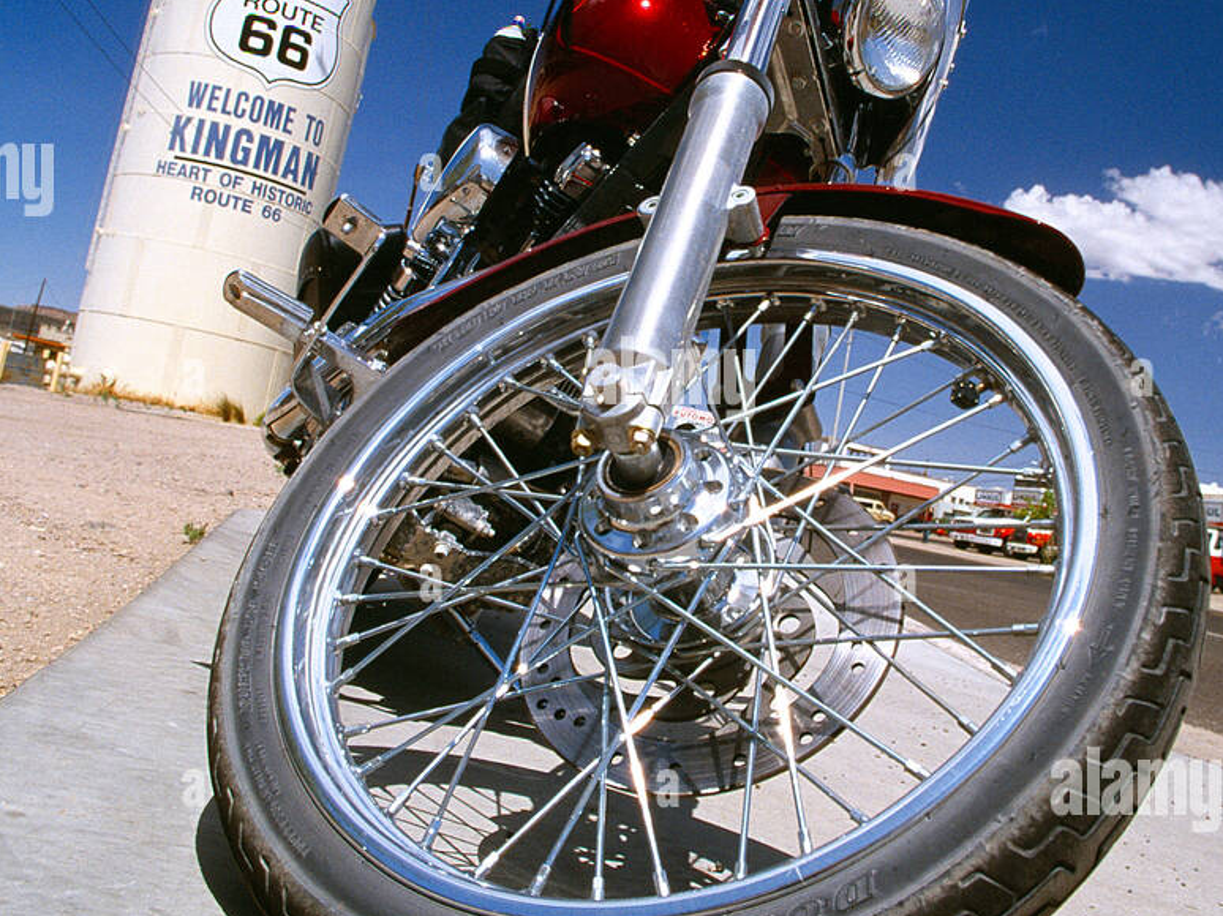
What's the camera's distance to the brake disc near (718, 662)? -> around 101.5 centimetres
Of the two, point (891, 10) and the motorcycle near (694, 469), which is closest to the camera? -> the motorcycle near (694, 469)
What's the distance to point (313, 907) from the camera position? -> around 74.4 centimetres
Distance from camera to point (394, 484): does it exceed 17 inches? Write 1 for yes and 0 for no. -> 1
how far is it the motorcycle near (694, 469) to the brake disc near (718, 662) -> around 16.5 centimetres
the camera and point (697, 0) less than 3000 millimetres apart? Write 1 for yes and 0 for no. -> 1
